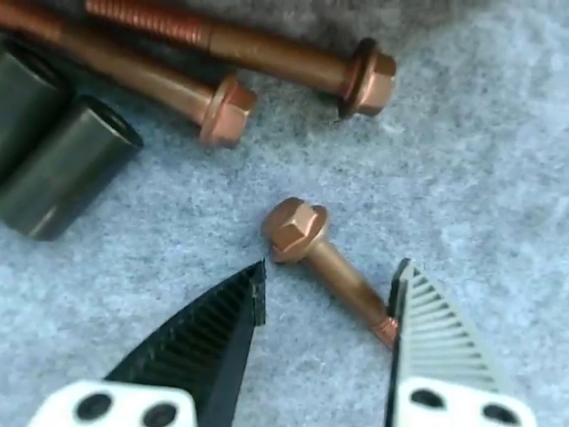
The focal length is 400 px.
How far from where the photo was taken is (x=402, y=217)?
12.1 centimetres

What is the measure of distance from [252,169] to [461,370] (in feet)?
0.230

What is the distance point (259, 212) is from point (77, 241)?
0.165ft

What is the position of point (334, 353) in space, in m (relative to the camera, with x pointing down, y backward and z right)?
(0.046, -0.131, 0.016)

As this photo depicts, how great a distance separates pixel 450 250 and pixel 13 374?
13.7 centimetres

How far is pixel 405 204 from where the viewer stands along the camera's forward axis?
12.0cm

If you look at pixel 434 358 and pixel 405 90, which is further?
pixel 405 90

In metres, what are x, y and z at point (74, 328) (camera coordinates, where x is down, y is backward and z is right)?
(0.034, -0.117, -0.061)

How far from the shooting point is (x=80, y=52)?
0.092 meters

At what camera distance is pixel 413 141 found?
0.379ft

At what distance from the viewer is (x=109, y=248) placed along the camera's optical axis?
0.112 meters

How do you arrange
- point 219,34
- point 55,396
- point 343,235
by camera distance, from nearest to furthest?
point 55,396 → point 219,34 → point 343,235

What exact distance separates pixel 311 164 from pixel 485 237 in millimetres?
61

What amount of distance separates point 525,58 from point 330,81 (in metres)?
0.059

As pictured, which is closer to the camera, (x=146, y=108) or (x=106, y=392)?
(x=106, y=392)

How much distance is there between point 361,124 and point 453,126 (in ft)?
0.089

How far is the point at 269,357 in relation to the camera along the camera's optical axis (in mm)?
128

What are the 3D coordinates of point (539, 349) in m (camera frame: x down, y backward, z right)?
(0.048, -0.141, 0.090)

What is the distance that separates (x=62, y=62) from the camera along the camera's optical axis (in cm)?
9.9

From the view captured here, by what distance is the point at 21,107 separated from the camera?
0.087 metres

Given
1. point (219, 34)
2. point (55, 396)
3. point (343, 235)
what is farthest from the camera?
point (343, 235)

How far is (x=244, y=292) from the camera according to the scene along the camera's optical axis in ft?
0.367

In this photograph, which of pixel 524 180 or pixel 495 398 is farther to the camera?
pixel 524 180
